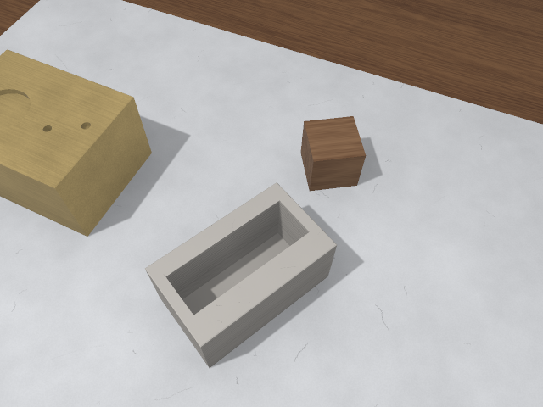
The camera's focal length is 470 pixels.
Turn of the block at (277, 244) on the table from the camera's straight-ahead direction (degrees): 50°
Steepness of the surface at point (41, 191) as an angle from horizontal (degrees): 90°
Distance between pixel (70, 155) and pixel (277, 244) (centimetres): 14.3 centimeters
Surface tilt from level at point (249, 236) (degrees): 90°
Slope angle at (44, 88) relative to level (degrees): 0°
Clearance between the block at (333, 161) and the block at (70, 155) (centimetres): 11.6 centimeters
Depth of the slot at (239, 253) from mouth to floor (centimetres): 4.2 centimeters
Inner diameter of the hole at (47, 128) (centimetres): 0.5 centimeters
